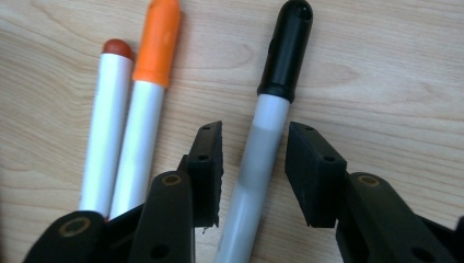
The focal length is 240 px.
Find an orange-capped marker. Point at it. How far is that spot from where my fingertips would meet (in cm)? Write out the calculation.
Where the fingertips would meet: pixel (250, 145), depth ≈ 11.2 cm
Orange-capped marker: pixel (150, 77), depth ≈ 11.3 cm
Ahead = object depth - fingertip depth = 11.3 - 11.2 = 0.1 cm
Right of the fingertips ≈ -4.7 cm
Down from the fingertips ≈ -3.2 cm
Total distance = √(ahead² + right² + down²) = √(0.1² + (-4.7)² + (-3.2)²) = 5.7 cm
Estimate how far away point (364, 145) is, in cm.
11.0
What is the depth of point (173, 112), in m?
0.126
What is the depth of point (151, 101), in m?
0.113
